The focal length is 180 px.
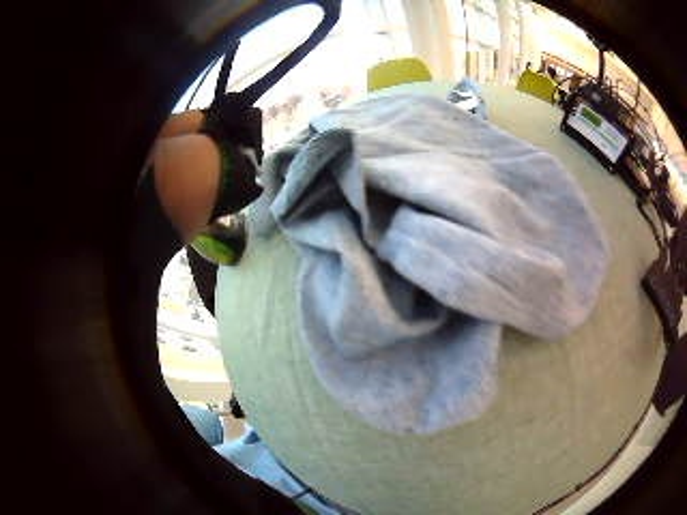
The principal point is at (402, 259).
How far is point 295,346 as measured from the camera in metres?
0.119

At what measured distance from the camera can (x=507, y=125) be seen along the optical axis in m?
0.193

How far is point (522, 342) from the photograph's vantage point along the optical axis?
94 millimetres

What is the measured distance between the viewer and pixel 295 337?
123mm

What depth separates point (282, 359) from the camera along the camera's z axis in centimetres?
11.6

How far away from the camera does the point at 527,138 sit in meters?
0.171

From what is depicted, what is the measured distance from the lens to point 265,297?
0.152m
